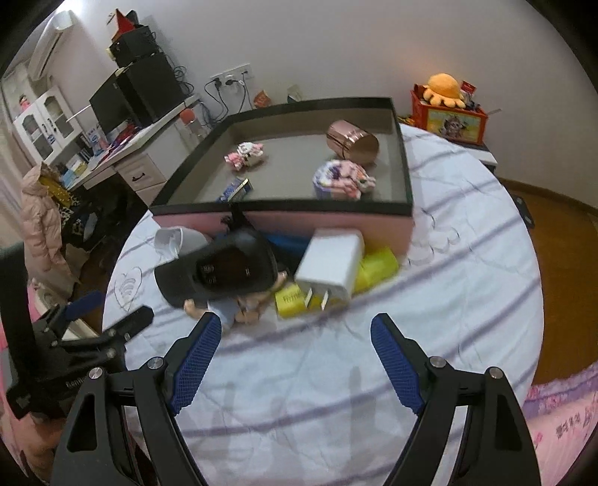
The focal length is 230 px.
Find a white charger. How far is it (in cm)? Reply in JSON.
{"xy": [329, 267], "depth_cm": 15.7}
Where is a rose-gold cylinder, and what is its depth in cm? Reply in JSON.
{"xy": [354, 144], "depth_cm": 22.3}
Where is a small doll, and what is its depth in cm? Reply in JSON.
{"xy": [250, 154], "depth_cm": 29.3}
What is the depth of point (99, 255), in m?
1.508
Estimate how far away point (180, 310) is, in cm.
20.8
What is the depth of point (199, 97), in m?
1.020
